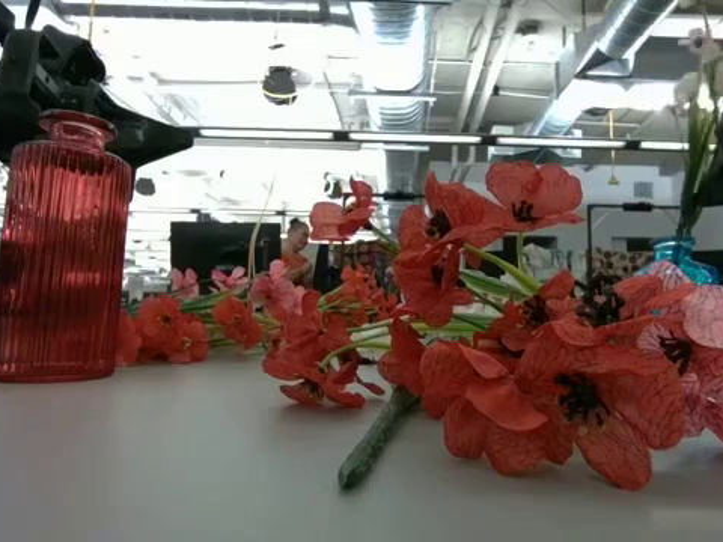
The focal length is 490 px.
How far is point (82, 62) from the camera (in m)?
0.417
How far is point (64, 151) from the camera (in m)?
0.412
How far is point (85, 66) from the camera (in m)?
0.422
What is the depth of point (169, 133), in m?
0.417
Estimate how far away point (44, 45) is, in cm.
33.0
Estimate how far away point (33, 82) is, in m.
0.321
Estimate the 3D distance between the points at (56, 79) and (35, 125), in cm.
7.1
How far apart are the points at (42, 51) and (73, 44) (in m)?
0.090
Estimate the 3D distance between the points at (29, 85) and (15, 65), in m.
0.017
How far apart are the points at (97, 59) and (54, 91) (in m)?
0.096
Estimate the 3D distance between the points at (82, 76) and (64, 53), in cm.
7.6
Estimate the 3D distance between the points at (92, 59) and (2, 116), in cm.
9.1
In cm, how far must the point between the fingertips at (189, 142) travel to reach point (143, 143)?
3.5
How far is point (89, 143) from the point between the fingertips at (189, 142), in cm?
7.4
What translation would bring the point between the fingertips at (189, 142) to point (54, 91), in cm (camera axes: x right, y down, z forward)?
-6.5, -1.9, -7.0
